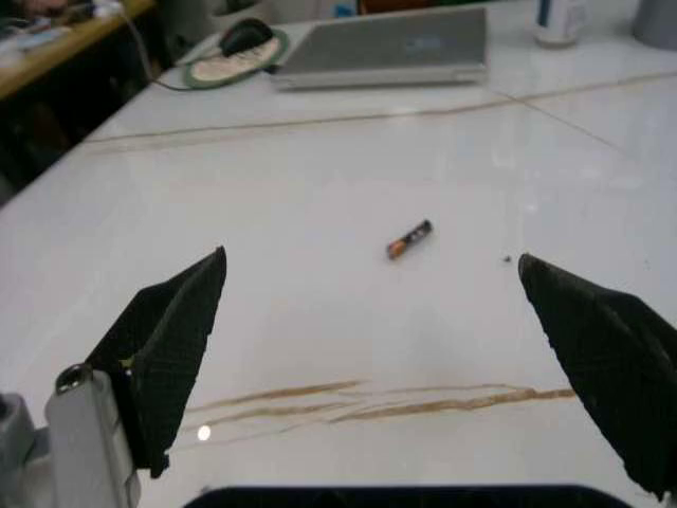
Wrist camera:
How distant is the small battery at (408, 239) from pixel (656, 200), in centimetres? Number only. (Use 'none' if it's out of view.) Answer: 19.6
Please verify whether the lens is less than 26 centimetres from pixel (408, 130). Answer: nope
